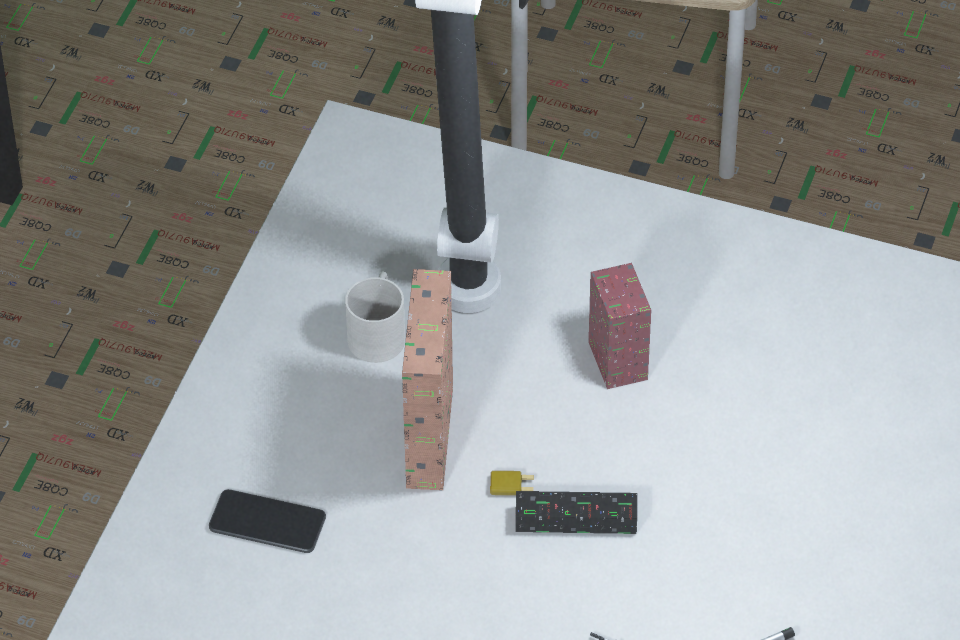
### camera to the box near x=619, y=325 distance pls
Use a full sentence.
The camera is separated from the box near x=619, y=325 by 512 centimetres.

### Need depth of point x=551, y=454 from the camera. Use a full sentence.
The camera is separated from point x=551, y=454 by 515 centimetres.

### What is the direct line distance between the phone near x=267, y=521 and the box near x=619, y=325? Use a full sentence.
The estimated distance from the box near x=619, y=325 to the phone near x=267, y=521 is 58 centimetres.

